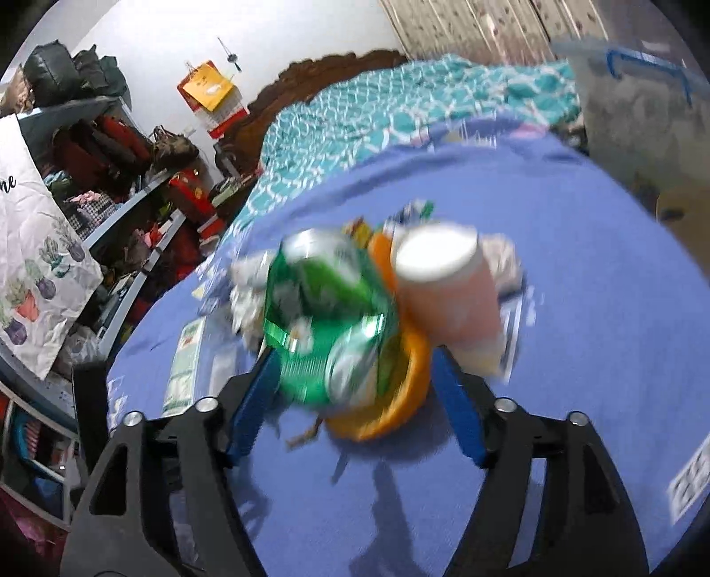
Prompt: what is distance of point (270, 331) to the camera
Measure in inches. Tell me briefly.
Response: The distance between the lens and point (270, 331) is 7.0 inches.

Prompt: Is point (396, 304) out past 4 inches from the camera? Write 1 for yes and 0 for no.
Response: 1

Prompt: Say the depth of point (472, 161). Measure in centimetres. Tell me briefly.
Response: Along the camera's viewing axis, point (472, 161) is 37.4 centimetres out.

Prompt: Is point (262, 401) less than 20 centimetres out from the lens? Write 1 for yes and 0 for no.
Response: 1

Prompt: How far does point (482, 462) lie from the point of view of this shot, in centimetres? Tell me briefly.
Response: In camera coordinates, point (482, 462) has a depth of 5.9 centimetres.

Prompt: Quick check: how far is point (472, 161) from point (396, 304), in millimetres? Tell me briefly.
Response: The vector from point (472, 161) to point (396, 304) has a length of 341 millimetres.

